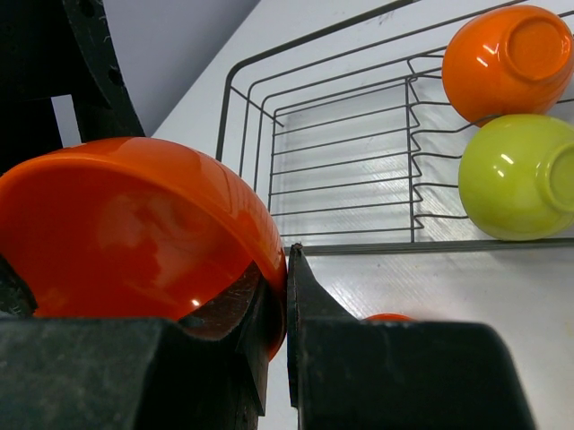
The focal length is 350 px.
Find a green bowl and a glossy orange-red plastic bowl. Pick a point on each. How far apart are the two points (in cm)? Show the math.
Green bowl: pixel (517, 163), depth ≈ 26.2 cm
Glossy orange-red plastic bowl: pixel (130, 226), depth ≈ 16.4 cm
Gap across the image ≈ 24.8 cm
Depth gap = 26.2 - 16.4 = 9.8 cm
Distance = √(gap across the image² + depth gap²) = √(24.8² + 9.8²) = 26.7 cm
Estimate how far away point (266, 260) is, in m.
0.113
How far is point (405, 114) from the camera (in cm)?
44.0
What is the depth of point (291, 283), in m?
0.105
